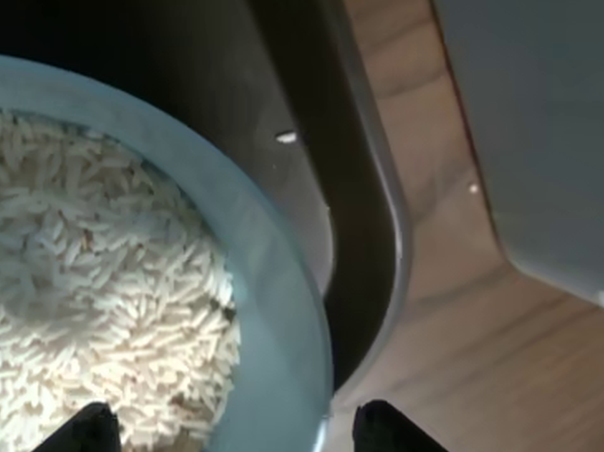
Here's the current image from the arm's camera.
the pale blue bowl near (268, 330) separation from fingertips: 2.3 cm.
